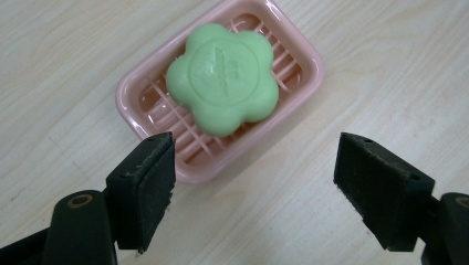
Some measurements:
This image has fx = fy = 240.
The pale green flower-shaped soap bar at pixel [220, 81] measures 2.5 inches across.
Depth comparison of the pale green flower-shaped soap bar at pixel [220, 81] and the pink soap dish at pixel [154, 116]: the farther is the pink soap dish.
